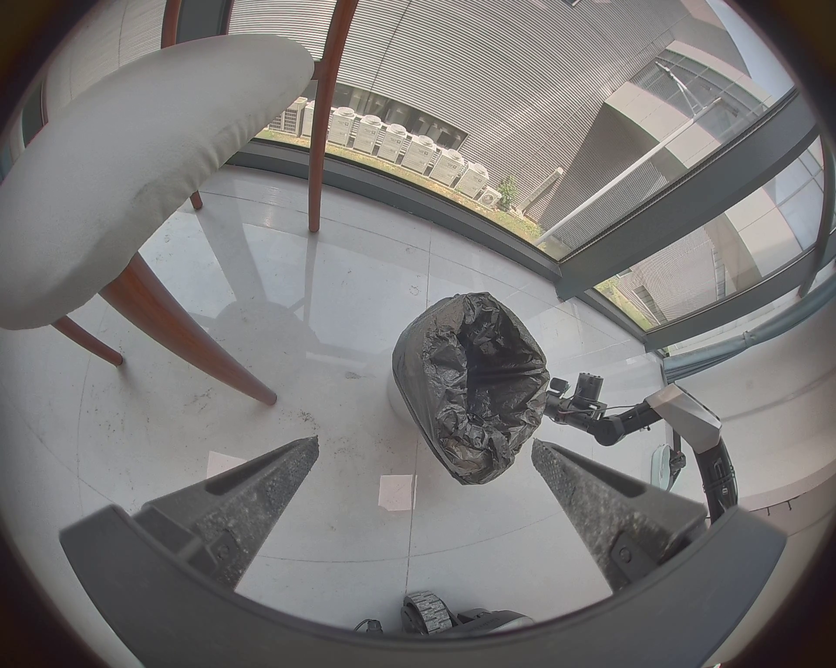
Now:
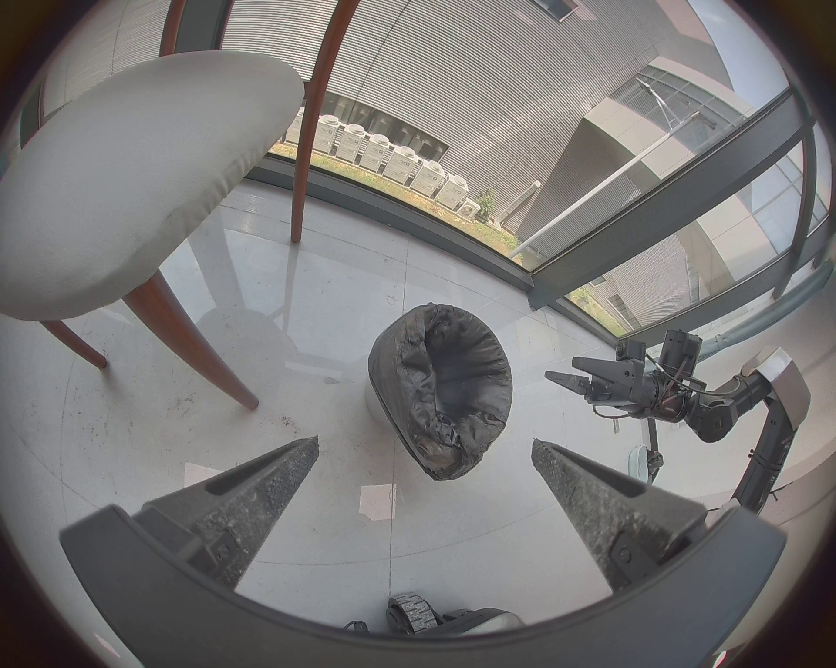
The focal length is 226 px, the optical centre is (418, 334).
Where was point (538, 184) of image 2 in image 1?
[561, 171]
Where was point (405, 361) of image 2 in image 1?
[433, 358]
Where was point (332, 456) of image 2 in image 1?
[352, 453]
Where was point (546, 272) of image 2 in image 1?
[574, 261]
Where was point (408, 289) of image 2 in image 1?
[431, 279]
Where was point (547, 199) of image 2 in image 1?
[571, 187]
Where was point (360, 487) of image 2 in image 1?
[381, 485]
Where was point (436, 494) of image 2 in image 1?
[459, 493]
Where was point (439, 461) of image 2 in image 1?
[468, 466]
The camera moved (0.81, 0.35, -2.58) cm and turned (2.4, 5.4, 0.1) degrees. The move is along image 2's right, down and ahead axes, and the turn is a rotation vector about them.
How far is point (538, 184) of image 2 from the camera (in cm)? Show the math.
Match in image 1: (561, 171)
Lens distortion: too large to triangulate
Depth by eye ≈ 59.9 cm
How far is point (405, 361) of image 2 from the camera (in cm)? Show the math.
Match in image 1: (433, 358)
Lens distortion: small
With the camera's turn undone = (433, 358) rotated by (-2.4, -5.4, -0.1) degrees = (412, 368)
Parallax in x = 412 - 405 = 7 px, too small to triangulate
Depth by eye ≈ 29.2 cm
